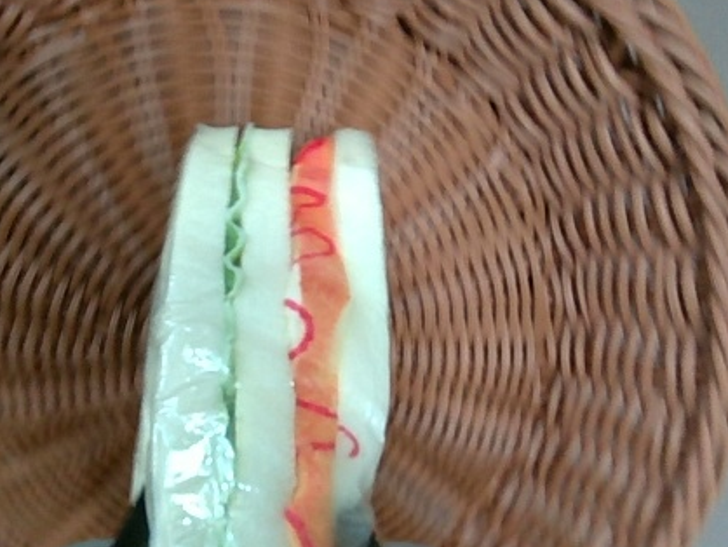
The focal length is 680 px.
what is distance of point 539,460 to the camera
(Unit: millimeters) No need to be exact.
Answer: 237 mm
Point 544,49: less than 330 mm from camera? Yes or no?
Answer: yes
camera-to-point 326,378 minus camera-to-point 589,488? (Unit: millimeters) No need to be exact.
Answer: -87 mm
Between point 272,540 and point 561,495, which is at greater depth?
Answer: point 561,495
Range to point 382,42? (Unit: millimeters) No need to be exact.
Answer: 208 mm
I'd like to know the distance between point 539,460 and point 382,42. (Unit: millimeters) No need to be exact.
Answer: 148 mm
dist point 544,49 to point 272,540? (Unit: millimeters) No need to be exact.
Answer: 148 mm
